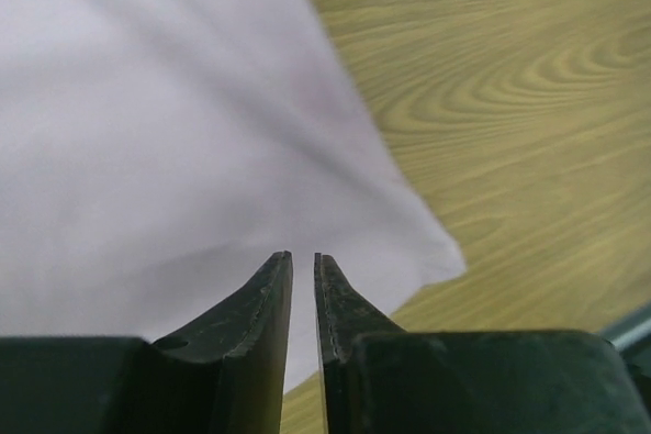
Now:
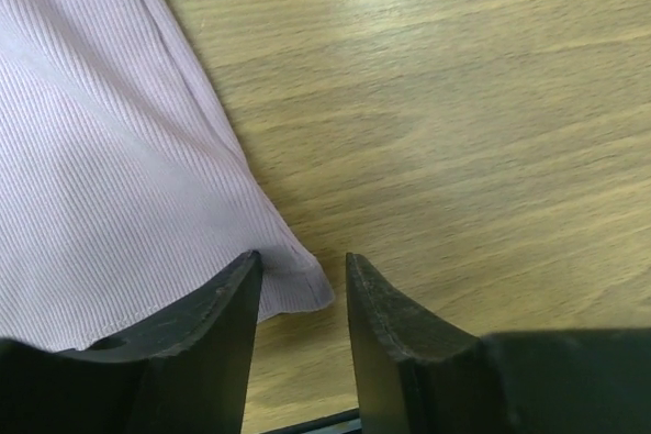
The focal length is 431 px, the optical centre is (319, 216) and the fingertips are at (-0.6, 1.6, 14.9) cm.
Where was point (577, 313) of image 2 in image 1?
[579, 318]
